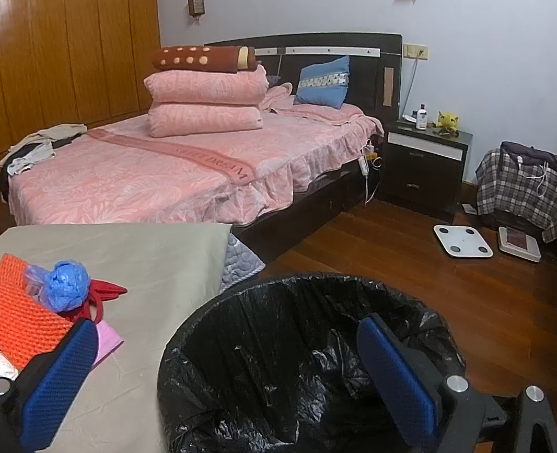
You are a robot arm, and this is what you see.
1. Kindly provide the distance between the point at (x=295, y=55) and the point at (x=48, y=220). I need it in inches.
around 83.7 in
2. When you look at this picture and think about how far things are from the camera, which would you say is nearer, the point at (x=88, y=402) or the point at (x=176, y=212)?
the point at (x=88, y=402)
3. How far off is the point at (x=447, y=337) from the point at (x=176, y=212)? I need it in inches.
around 31.8 in
